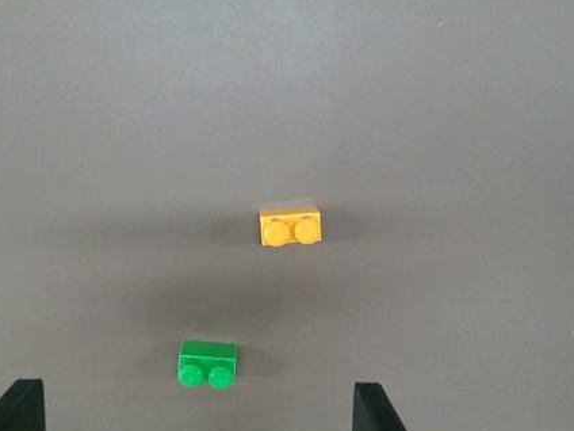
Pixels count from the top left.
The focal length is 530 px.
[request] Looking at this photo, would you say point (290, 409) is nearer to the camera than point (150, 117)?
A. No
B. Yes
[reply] A
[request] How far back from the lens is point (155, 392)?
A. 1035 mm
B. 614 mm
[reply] B
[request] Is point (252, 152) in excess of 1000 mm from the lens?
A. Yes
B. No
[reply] B
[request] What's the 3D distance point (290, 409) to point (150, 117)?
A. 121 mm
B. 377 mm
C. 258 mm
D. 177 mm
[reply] B
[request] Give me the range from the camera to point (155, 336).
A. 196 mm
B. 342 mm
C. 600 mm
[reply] C
